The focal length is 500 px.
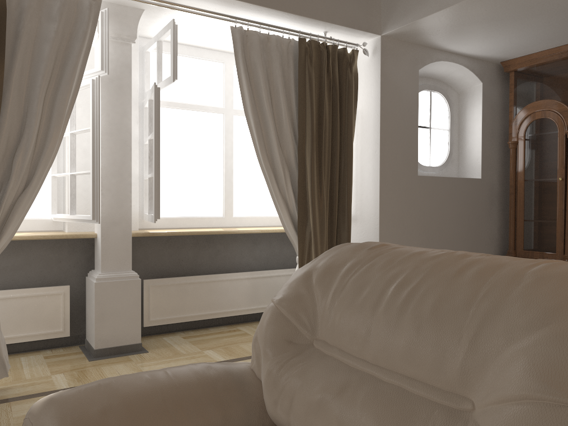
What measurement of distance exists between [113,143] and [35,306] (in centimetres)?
120

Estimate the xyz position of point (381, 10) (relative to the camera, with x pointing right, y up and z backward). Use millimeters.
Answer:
(744, 1548, -3793)

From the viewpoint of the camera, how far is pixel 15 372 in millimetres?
2939

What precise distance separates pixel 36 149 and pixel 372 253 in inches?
88.8

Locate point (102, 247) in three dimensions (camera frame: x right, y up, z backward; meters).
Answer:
(-1.20, -0.23, -3.26)

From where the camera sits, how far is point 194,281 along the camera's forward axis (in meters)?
3.87

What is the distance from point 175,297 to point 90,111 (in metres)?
1.52

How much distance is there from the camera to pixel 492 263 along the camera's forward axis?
1003 mm

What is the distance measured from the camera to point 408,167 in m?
3.97

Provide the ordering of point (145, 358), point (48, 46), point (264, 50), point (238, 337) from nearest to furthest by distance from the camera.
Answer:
point (48, 46), point (145, 358), point (264, 50), point (238, 337)

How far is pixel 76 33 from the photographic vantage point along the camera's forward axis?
2847 millimetres

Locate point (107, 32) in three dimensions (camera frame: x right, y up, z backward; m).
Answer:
(-1.10, 1.13, -3.09)

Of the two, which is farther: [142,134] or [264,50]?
[142,134]

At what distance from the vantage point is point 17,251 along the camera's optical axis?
3327 millimetres

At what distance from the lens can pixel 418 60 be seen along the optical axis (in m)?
4.02

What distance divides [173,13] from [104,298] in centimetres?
196

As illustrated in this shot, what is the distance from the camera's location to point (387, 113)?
3846 millimetres

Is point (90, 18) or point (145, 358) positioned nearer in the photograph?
point (90, 18)

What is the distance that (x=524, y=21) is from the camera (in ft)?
11.5

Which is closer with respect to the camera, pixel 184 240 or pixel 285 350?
pixel 285 350

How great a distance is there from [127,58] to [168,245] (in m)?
1.41

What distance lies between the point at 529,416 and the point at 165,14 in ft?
11.0

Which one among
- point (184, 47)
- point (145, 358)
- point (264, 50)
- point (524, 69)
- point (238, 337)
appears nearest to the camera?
point (145, 358)
